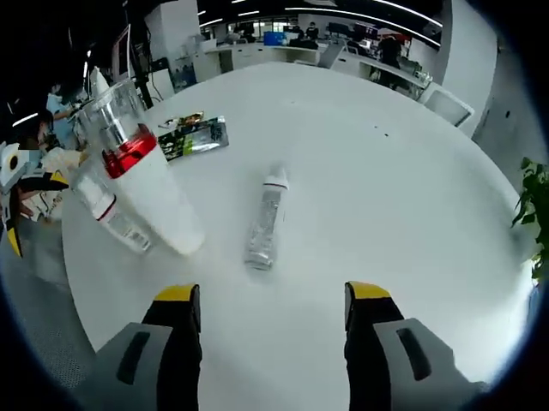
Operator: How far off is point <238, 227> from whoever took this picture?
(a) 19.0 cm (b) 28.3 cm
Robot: a
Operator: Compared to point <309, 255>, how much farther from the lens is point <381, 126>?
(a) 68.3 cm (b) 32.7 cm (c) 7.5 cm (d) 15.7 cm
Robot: d
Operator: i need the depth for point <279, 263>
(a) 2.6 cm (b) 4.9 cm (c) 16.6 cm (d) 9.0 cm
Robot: c
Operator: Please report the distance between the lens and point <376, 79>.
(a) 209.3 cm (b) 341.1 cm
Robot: a
